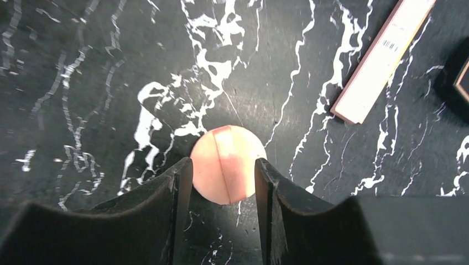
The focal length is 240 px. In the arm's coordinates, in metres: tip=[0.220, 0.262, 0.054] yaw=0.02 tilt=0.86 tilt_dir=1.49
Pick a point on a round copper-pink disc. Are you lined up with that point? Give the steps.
Round copper-pink disc: pixel (229, 149)
Going straight down, the gripper lands at: (219, 158)
Offset right in the picture ≈ 0.008 m
Offset up in the picture ≈ 0.007 m
Picture right, in the arm's axes = (cos(yaw), sin(yaw)) = (cos(0.02), sin(0.02)) = (1.000, 0.020)
Picture up, in the arm's axes = (-sin(yaw), cos(yaw)) = (-0.020, 1.000)
Move = offset right * picture right + offset up * picture up = 0.008 * (1.000, 0.020) + 0.007 * (-0.020, 1.000) = (0.008, 0.007) m
Target = tip + move = (0.220, 0.262) + (0.008, 0.007) = (0.228, 0.269) m
Distance to move = sqrt(0.008^2 + 0.007^2) = 0.011 m
Lined up (within 0.02 m)? 0.011 < 0.02, so yes
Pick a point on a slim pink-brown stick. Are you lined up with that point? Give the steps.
Slim pink-brown stick: pixel (381, 58)
Going straight down, the gripper lands at: (219, 158)
Offset right in the picture ≈ 0.131 m
Offset up in the picture ≈ 0.077 m
Picture right, in the arm's axes = (cos(yaw), sin(yaw)) = (cos(0.02), sin(0.02)) = (1.000, 0.020)
Picture up, in the arm's axes = (-sin(yaw), cos(yaw)) = (-0.020, 1.000)
Move = offset right * picture right + offset up * picture up = 0.131 * (1.000, 0.020) + 0.077 * (-0.020, 1.000) = (0.129, 0.080) m
Target = tip + move = (0.220, 0.262) + (0.129, 0.080) = (0.349, 0.342) m
Distance to move = sqrt(0.129^2 + 0.080^2) = 0.152 m
Lined up (within 0.02 m)? 0.152 >= 0.02, so no
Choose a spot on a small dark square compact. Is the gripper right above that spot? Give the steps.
Small dark square compact: pixel (456, 83)
Going straight down, the gripper lands at: (219, 158)
Offset right in the picture ≈ 0.200 m
Offset up in the picture ≈ 0.059 m
Picture right, in the arm's axes = (cos(yaw), sin(yaw)) = (cos(0.02), sin(0.02)) = (1.000, 0.020)
Picture up, in the arm's axes = (-sin(yaw), cos(yaw)) = (-0.020, 1.000)
Move = offset right * picture right + offset up * picture up = 0.200 * (1.000, 0.020) + 0.059 * (-0.020, 1.000) = (0.199, 0.063) m
Target = tip + move = (0.220, 0.262) + (0.199, 0.063) = (0.419, 0.325) m
Distance to move = sqrt(0.199^2 + 0.063^2) = 0.209 m
Lined up (within 0.02 m)? 0.209 >= 0.02, so no
